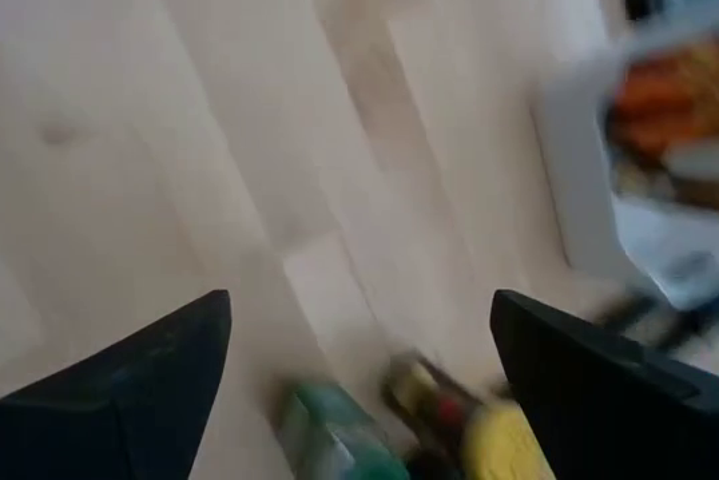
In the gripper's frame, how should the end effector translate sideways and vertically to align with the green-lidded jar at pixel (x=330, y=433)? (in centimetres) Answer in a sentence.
To center the green-lidded jar at pixel (x=330, y=433) on the tool axis, the gripper moves 0.8 centimetres to the left and 11.9 centimetres down.
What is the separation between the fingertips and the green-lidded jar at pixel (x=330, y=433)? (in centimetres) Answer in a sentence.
Measured from the fingertips, the green-lidded jar at pixel (x=330, y=433) is 14.5 centimetres away.
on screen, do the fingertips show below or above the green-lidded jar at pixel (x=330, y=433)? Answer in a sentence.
The fingertips appear above the green-lidded jar at pixel (x=330, y=433) in the shot.
